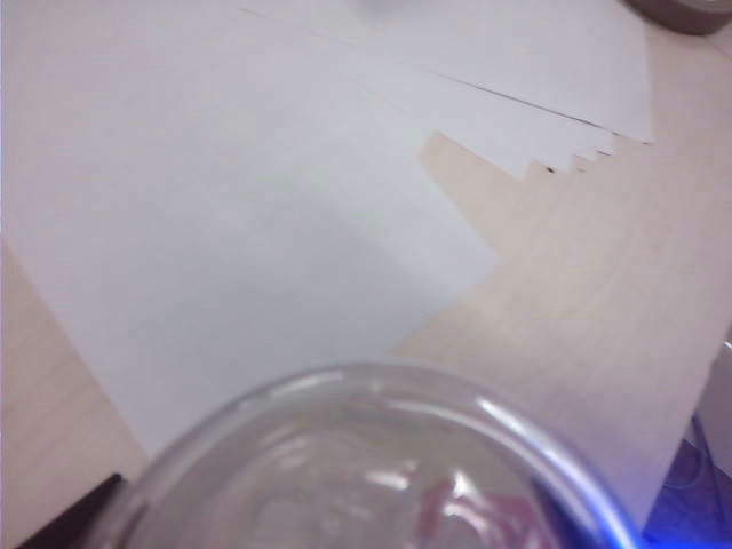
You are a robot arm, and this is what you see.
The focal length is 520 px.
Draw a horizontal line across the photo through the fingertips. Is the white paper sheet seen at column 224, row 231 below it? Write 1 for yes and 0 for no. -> 0
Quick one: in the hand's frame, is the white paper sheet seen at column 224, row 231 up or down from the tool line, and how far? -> 3.3 cm down
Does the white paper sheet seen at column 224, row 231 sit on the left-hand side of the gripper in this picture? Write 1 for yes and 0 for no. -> 1
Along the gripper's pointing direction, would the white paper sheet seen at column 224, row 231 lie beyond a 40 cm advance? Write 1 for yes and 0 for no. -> 0
